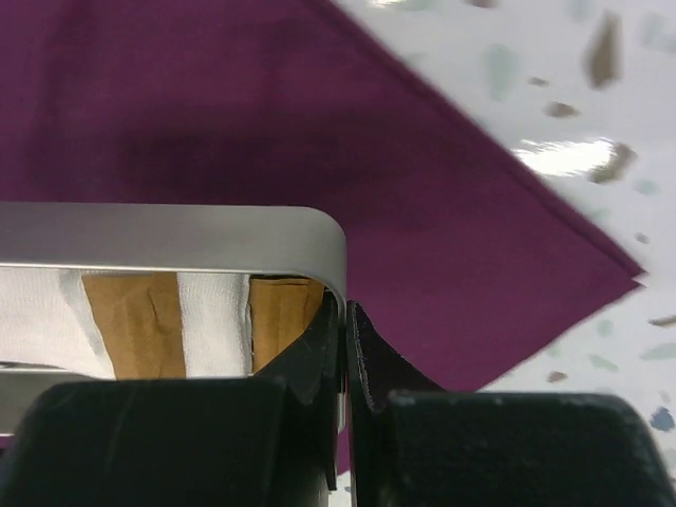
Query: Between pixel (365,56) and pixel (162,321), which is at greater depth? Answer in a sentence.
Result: My answer is pixel (365,56).
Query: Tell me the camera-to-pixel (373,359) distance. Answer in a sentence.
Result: It's about 91 mm away.
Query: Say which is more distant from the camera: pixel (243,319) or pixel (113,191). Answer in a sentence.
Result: I think pixel (113,191).
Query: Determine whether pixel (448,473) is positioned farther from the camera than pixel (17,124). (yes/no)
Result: No
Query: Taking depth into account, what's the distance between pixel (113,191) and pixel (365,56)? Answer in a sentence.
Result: That's roughly 163 mm.
